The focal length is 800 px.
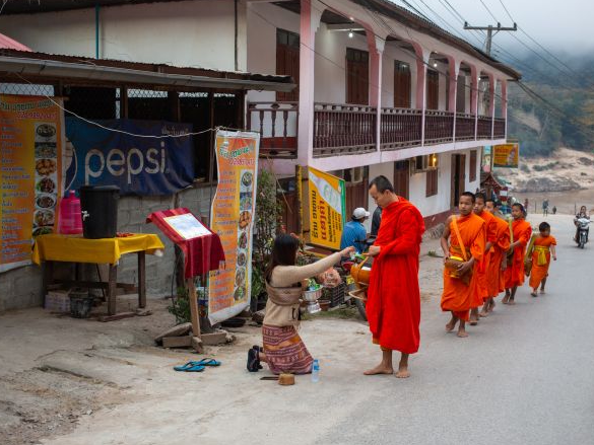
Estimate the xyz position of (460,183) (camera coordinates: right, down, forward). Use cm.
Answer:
(676, -160, 3320)

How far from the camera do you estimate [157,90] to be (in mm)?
10568

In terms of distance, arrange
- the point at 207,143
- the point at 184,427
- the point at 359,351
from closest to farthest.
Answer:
the point at 184,427 → the point at 359,351 → the point at 207,143

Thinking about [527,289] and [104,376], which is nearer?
[104,376]

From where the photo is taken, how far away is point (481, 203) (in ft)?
37.4

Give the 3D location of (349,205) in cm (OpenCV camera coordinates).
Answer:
(127, -41, 1925)

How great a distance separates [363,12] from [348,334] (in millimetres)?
7625

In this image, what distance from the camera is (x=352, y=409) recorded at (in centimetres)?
648

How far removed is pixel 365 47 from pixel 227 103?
29.8 ft

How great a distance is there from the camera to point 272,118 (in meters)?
13.3

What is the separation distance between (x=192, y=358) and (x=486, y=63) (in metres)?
23.5

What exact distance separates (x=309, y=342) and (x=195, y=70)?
360cm

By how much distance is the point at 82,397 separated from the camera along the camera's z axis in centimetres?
637

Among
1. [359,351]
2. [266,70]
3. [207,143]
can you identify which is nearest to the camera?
[359,351]

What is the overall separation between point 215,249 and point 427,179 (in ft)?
65.8

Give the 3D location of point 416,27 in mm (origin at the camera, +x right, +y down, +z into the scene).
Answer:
(2775, -4514, 18590)

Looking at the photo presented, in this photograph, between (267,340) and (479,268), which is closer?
(267,340)

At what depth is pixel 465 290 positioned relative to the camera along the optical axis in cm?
988

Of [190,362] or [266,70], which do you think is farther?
[266,70]

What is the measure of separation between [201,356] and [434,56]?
1938cm

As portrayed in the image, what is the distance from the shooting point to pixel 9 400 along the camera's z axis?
19.7 feet

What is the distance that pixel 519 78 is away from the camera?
35.5 metres

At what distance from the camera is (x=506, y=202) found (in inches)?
1381
